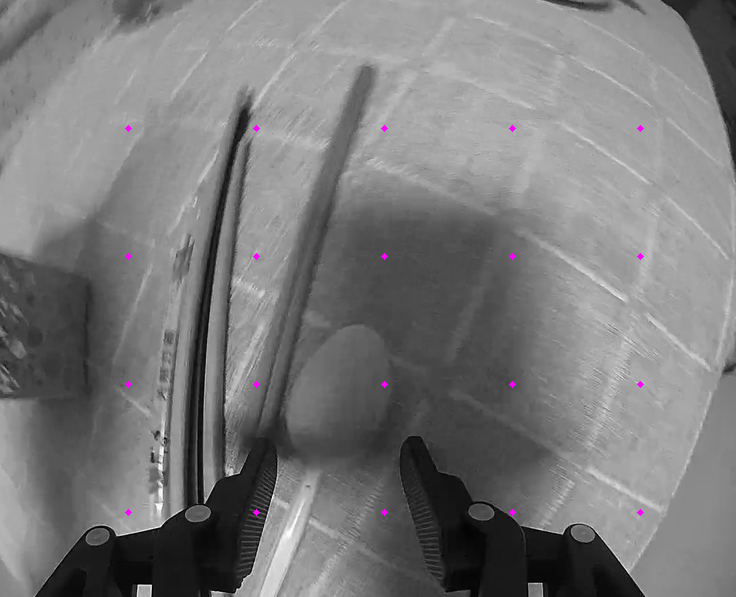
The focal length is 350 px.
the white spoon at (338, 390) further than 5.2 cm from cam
yes

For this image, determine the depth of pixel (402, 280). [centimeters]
13.0 cm

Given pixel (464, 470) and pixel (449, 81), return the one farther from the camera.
pixel (449, 81)

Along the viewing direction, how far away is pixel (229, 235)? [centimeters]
13.8 cm

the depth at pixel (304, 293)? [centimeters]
13.1 cm

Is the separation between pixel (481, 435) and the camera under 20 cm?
yes

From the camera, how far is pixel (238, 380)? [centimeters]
12.8 cm

